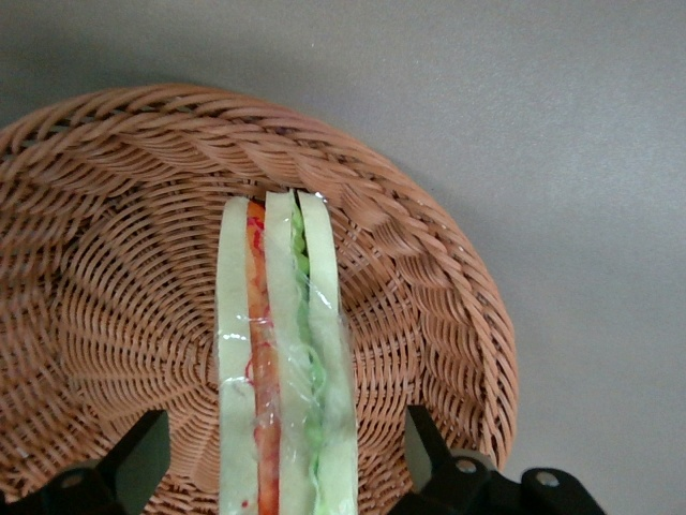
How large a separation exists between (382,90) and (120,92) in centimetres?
11.1

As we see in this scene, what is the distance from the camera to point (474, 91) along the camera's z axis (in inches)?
7.62

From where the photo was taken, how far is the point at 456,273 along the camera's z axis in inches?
6.71

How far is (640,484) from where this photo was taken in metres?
0.272

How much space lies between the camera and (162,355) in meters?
0.239

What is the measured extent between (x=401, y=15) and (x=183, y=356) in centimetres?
20.8

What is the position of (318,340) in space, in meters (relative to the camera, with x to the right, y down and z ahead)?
(-0.010, 0.030, 0.158)

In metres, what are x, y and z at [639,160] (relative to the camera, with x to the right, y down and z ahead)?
(0.143, -0.050, 0.201)

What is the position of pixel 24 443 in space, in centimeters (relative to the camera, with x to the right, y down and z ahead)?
(-18.5, 10.4, 23.8)

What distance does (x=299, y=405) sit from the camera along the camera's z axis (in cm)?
14.4

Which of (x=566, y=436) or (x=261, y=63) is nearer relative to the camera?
(x=261, y=63)

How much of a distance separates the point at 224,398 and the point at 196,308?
0.095m

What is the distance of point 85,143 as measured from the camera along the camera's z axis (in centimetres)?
16.5

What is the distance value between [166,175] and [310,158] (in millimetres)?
84

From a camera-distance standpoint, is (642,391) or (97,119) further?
(642,391)

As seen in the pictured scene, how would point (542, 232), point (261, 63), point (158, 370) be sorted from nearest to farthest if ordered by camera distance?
point (261, 63), point (542, 232), point (158, 370)

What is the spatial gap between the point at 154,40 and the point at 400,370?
20.8cm

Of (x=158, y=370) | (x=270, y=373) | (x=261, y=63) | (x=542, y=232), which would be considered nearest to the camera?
(x=270, y=373)

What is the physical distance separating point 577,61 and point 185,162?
0.602 ft

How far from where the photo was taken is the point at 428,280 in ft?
0.622

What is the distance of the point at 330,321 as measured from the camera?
0.537 feet

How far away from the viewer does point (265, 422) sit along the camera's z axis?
0.140 m

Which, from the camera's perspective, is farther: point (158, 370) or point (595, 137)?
point (158, 370)
